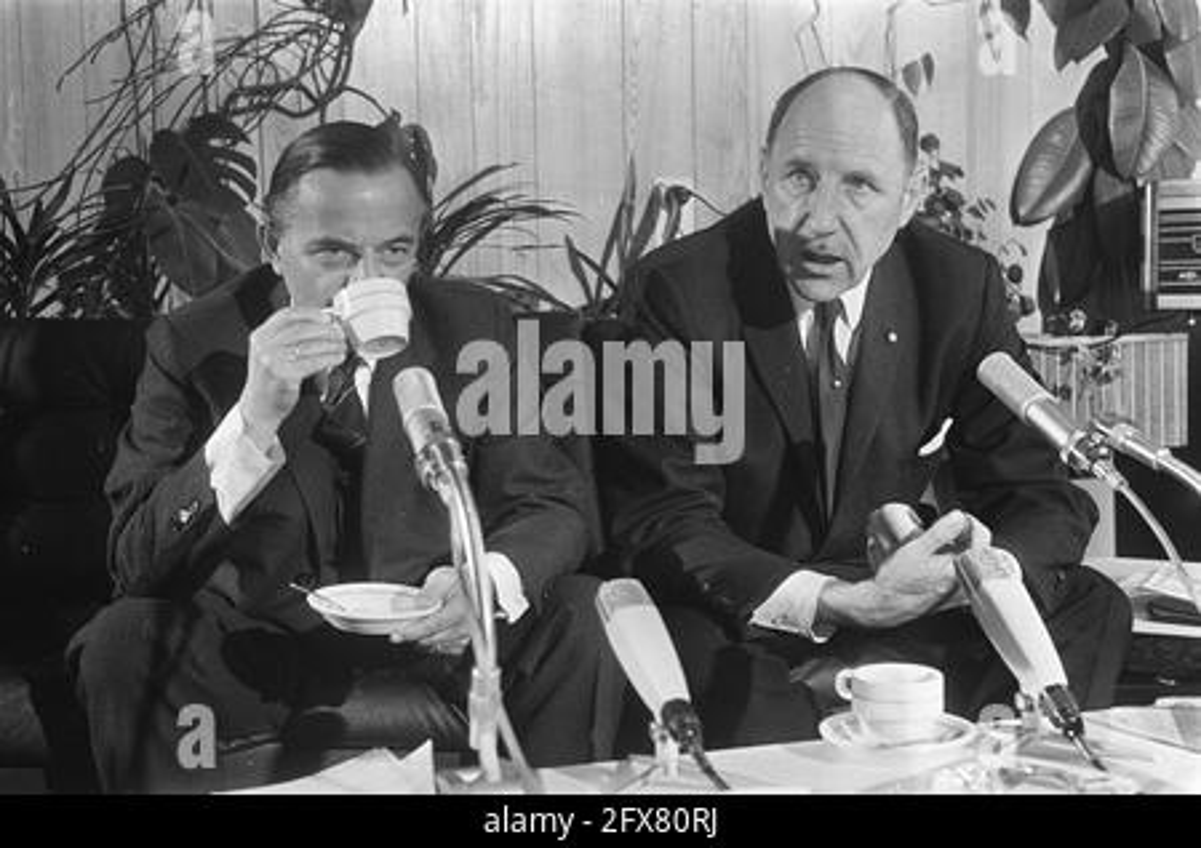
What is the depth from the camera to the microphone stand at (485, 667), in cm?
153.8
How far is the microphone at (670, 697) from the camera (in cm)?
175.9
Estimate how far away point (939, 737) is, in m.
1.743
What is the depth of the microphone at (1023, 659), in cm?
178.8
